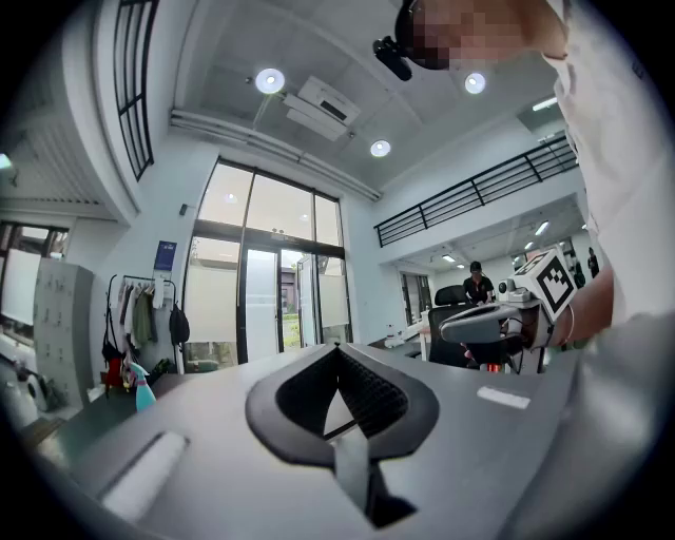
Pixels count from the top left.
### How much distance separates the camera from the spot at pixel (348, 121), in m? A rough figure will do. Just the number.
2.9

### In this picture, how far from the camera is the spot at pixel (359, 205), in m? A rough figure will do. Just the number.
4.8

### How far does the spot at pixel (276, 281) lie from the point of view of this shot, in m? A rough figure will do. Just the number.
3.0

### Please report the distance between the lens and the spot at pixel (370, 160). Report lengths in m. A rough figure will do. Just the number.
4.3

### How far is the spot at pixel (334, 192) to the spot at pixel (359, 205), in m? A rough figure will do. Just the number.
0.9

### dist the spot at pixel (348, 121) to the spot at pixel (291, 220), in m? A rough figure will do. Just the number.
2.7

